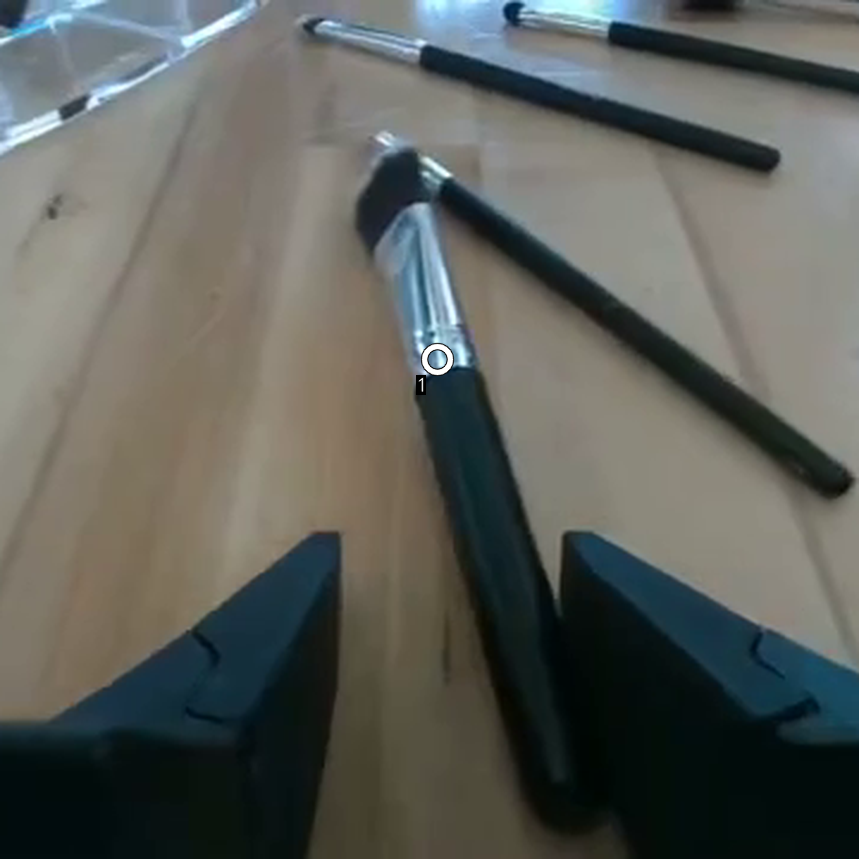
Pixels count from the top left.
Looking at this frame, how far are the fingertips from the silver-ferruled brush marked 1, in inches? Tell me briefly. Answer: roughly 1.5 inches
